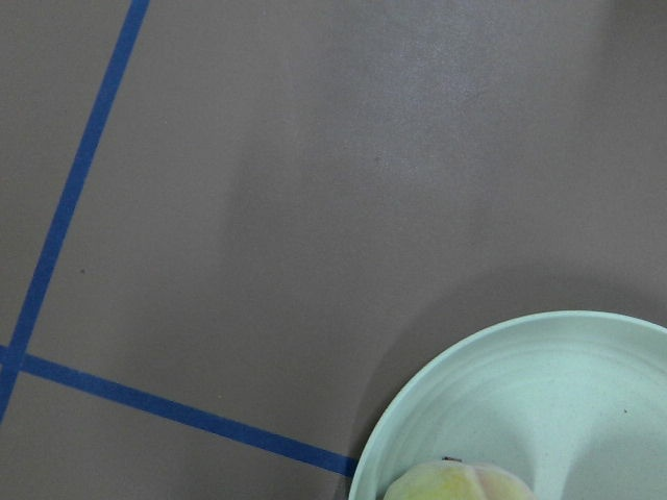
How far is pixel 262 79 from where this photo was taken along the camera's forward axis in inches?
10.72

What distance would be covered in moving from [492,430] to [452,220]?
0.11 meters

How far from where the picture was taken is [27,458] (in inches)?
10.22

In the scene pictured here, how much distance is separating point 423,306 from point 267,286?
87 mm

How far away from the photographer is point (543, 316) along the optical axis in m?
0.24

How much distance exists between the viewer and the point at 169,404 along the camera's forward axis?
0.854 ft

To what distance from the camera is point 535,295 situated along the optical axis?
0.26 meters

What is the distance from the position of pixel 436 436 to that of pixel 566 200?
0.15 m

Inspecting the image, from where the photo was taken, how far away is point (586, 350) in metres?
0.25

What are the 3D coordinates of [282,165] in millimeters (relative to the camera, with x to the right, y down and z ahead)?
(-28, -47, 269)

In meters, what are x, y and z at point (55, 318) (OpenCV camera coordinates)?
(-0.153, 0.039, 0.264)

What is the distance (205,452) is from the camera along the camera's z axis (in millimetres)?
259

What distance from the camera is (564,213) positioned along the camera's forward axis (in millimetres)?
266

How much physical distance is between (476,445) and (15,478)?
248 millimetres

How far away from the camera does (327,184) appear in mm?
268

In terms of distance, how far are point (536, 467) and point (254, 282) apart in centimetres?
17.8

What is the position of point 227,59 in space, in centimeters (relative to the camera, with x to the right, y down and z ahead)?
(-6.0, -10.7, 27.3)

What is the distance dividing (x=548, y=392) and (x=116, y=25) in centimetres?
31.3
